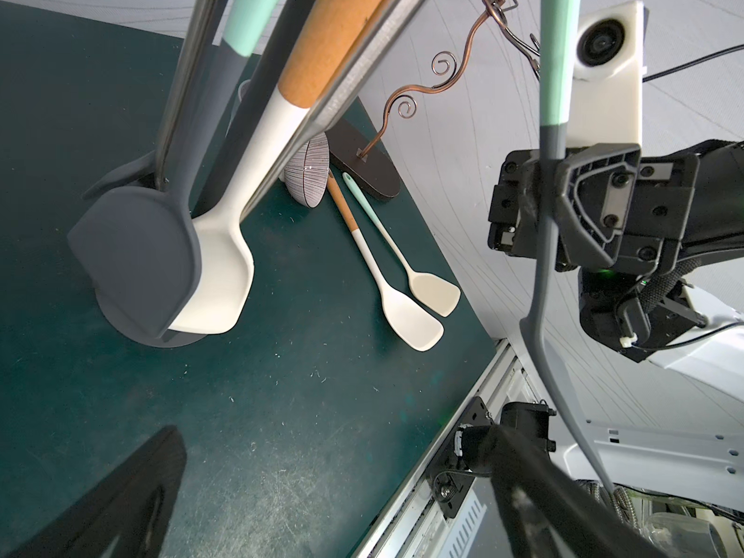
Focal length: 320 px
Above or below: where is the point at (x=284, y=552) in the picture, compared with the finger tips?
below
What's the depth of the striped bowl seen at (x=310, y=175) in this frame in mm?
480
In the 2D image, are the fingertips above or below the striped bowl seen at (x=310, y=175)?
below
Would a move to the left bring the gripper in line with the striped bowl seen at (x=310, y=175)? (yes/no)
yes
